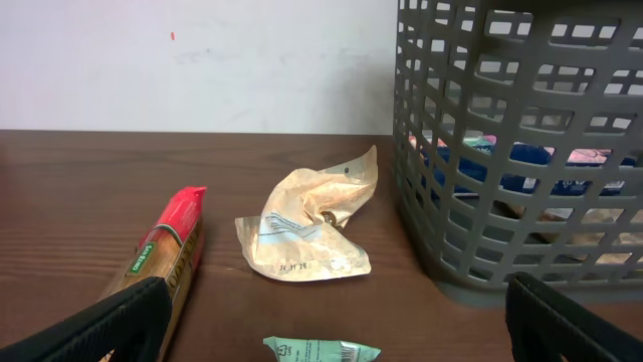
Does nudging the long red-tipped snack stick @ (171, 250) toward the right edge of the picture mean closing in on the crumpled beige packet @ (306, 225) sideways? yes
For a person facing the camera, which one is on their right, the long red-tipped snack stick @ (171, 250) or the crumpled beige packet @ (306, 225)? the long red-tipped snack stick
